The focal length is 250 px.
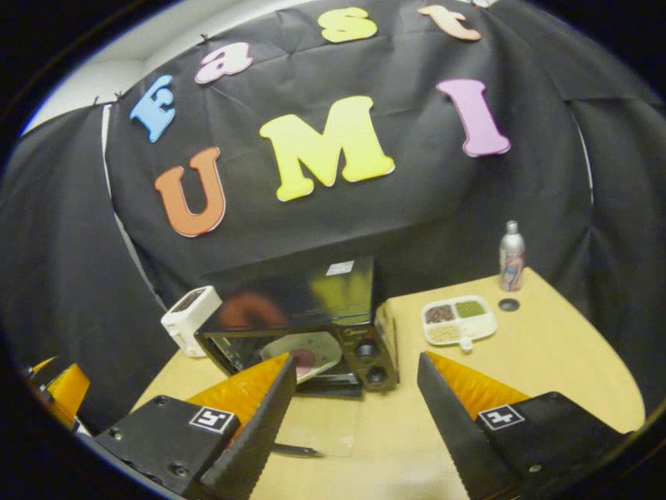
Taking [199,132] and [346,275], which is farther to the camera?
[199,132]

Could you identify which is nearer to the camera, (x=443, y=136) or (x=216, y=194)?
(x=443, y=136)

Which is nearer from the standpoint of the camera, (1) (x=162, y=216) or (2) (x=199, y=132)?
(2) (x=199, y=132)

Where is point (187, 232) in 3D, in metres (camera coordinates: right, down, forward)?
(-0.515, -0.077, 0.752)

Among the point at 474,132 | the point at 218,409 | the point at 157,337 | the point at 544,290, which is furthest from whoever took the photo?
the point at 157,337

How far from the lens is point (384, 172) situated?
64.6cm

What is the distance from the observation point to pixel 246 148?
2.205ft

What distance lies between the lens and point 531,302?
0.427 metres

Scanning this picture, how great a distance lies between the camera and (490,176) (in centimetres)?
57.7

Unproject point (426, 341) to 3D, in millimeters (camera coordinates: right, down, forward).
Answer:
(195, 217, 456)

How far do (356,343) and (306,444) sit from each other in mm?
230

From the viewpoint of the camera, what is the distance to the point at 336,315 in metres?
0.327

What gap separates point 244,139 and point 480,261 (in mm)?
860

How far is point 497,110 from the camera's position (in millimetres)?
498

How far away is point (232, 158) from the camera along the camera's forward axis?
0.668 metres

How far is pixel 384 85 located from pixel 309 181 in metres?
0.421

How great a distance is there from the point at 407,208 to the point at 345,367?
1.631 ft

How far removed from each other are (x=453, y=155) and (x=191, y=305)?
889 millimetres

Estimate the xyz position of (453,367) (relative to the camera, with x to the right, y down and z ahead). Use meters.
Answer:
(0.065, 0.072, 0.107)

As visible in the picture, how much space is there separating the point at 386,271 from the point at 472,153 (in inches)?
19.09

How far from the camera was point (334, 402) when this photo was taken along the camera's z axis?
0.365 m

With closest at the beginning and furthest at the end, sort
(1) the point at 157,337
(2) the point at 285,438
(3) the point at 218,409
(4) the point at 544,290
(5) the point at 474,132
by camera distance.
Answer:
(3) the point at 218,409
(2) the point at 285,438
(4) the point at 544,290
(5) the point at 474,132
(1) the point at 157,337

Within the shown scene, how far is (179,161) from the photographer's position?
2.194 ft
